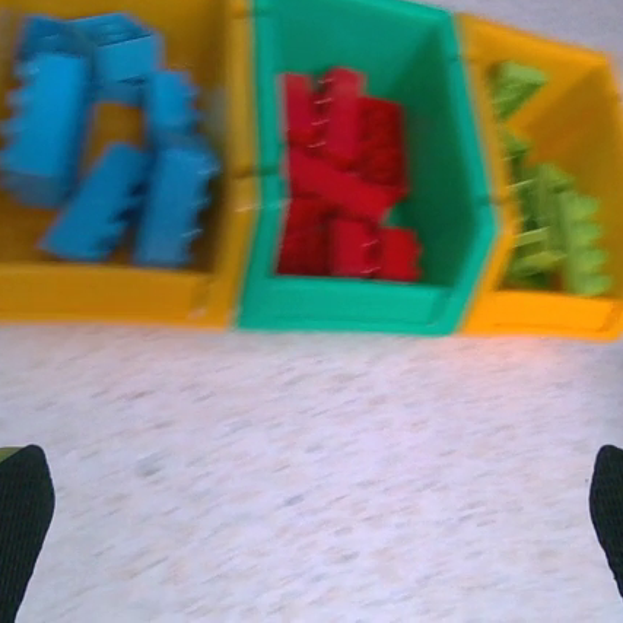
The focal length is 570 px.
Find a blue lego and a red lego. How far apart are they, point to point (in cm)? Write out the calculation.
Blue lego: pixel (88, 229), depth ≈ 25.5 cm
Red lego: pixel (399, 247), depth ≈ 30.8 cm
Gap across the image ≈ 14.8 cm
Depth gap = 30.8 − 25.5 = 5.3 cm
Distance = √(gap across the image² + depth gap²) = √(14.8² + 5.3²) = 15.7 cm
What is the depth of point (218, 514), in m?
0.26
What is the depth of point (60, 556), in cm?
23.7
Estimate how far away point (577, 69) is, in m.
0.36
